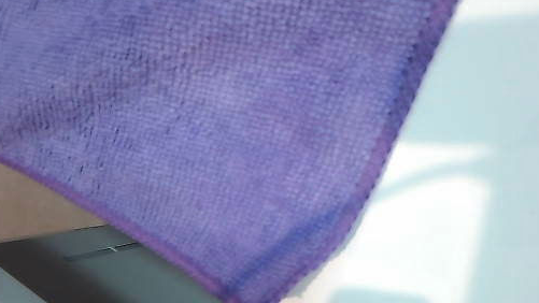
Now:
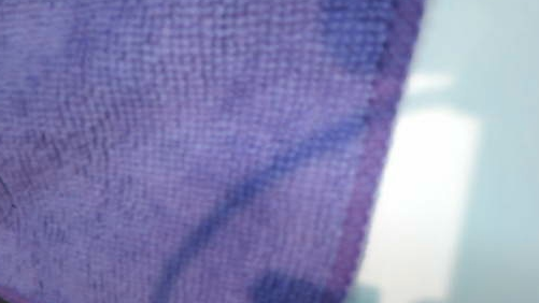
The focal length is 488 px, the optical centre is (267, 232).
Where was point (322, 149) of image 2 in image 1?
[367, 90]
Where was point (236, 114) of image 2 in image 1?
[304, 57]
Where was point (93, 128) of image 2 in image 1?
[185, 54]
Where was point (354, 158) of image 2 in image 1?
[390, 99]
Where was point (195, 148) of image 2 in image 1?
[265, 81]
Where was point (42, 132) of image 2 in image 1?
[141, 52]
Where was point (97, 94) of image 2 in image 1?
[198, 26]
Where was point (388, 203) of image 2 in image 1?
[410, 138]
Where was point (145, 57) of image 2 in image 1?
[247, 2]
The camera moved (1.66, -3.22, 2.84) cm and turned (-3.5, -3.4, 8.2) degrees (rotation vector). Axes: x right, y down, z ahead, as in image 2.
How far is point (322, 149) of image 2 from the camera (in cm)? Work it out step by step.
Same point in image 1: (367, 90)
Lens distortion: small
Without the rotation = (367, 90) rotated by (3.5, 3.4, -8.2) degrees = (376, 40)
Parallax in y = 40 - 149 = -109 px
Pixels from centre = 40 - 232 = -192 px
Depth = (focal length * move down - pixels from centre * move ahead) / parallax = (488 * (-3.22) - (-192) * 2.84) / (-109) = (-1571.36 - (-545.28)) / (-109) = -1026.08 / (-109) = 9.4 cm
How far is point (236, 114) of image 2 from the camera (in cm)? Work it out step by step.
Same point in image 1: (304, 57)
Lens distortion: small
Without the rotation = (304, 57) rotated by (3.5, 3.4, -8.2) degrees = (306, 16)
Parallax in y = 16 - 114 = -98 px
Pixels from centre = 16 - 232 = -216 px
Depth = (focal length * move down - pixels from centre * move ahead) / parallax = (488 * (-3.22) - (-216) * 2.84) / (-98) = (-1571.36 - (-613.44)) / (-98) = -957.92 / (-98) = 9.8 cm
